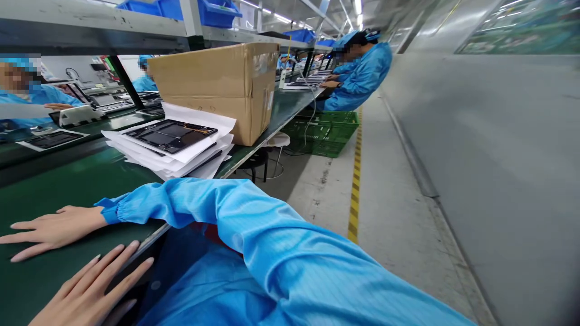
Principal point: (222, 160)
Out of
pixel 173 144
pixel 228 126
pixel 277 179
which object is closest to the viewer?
pixel 173 144

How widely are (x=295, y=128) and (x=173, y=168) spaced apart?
1.417 m

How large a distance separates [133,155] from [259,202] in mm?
333

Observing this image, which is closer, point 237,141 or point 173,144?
point 173,144

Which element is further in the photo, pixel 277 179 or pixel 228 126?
pixel 277 179

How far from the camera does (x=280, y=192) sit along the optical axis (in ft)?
3.735

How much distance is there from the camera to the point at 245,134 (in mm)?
440

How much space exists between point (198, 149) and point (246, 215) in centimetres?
21.1

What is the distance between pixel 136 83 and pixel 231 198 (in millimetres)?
1919

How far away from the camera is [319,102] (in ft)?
5.157

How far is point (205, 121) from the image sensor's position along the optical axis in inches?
16.93

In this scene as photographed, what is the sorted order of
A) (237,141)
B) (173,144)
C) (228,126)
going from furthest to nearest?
(237,141), (228,126), (173,144)

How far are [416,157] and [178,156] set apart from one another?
2.252m

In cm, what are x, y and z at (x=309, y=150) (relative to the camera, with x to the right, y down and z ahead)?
(89.3, -13.2, 148.0)

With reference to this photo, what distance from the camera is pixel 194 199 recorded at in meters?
0.232

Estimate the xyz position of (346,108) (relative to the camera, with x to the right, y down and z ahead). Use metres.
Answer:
(1.277, -0.695, 1.475)

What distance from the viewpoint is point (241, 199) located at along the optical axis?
0.213 meters

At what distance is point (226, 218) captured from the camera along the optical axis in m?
0.192

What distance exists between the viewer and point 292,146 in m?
1.517

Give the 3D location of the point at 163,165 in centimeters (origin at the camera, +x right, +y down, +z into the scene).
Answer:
(-13.0, 1.6, 31.3)

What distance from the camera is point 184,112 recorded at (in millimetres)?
465

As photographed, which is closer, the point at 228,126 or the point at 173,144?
the point at 173,144

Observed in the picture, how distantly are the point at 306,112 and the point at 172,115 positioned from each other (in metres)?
1.560
